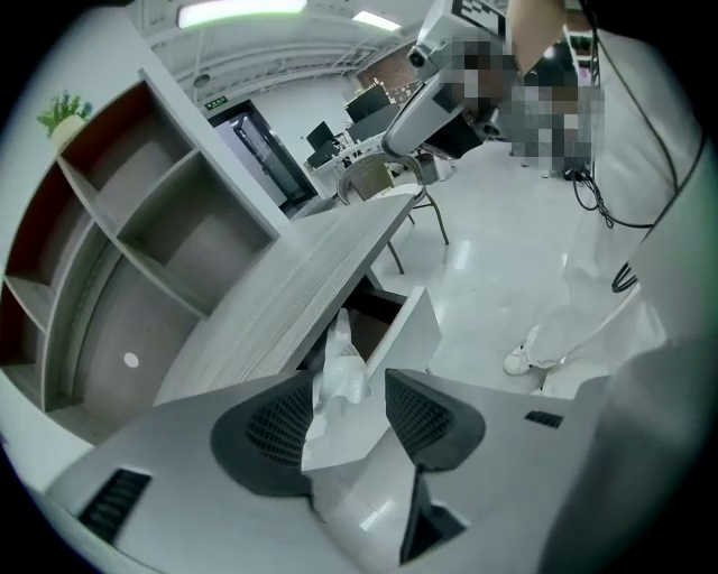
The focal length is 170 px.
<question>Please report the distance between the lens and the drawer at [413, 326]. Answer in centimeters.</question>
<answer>Approximately 15.2 centimeters.</answer>
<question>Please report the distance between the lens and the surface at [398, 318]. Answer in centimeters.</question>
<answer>Approximately 14.7 centimeters.</answer>
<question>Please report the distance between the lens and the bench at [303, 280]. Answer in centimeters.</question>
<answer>Approximately 17.4 centimeters.</answer>
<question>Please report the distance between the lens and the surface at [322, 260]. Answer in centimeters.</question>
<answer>Approximately 18.1 centimeters.</answer>
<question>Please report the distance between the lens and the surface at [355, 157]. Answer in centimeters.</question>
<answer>Approximately 234.8 centimeters.</answer>
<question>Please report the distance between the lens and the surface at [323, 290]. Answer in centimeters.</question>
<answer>Approximately 14.2 centimeters.</answer>
